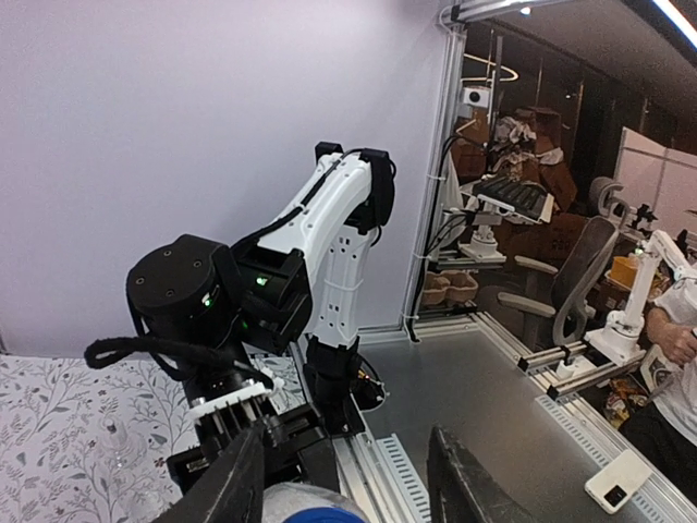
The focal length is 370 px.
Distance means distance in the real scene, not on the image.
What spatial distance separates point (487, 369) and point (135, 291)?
0.77m

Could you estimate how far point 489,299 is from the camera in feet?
4.53

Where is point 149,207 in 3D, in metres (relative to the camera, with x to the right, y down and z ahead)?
(-0.367, -0.092, 0.632)

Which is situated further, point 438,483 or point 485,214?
point 485,214

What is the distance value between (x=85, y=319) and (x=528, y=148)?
14.070 ft

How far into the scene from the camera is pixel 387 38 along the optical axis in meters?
0.64

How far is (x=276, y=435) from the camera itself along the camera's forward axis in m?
0.14

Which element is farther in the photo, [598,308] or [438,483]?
[598,308]

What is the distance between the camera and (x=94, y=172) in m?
0.57

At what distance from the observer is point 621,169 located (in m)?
2.67

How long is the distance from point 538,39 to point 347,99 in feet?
13.80

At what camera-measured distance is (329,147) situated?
17.70 inches

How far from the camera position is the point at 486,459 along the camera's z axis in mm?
535

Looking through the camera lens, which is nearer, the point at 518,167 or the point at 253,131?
the point at 253,131

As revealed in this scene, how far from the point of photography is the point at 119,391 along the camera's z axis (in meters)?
0.58

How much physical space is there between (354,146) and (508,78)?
3.83 metres

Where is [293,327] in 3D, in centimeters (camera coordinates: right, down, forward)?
(-4.1, 5.6, 29.0)
